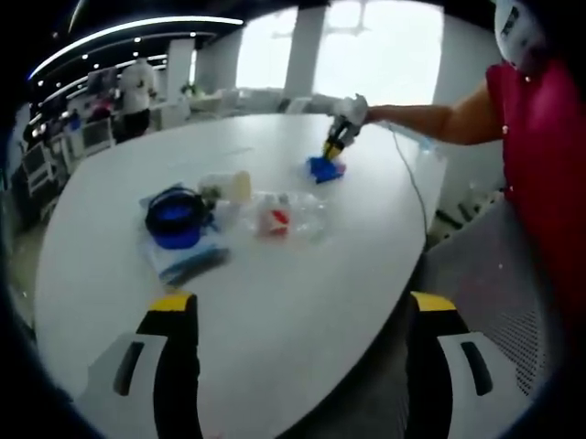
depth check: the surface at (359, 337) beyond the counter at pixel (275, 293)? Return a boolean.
false
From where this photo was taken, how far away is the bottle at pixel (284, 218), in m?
0.282 m
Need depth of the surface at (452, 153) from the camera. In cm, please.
158.7 cm
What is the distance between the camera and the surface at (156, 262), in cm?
20.4 cm
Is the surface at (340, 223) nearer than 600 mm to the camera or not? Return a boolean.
true
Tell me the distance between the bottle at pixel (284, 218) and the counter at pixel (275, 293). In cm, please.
10.9 cm
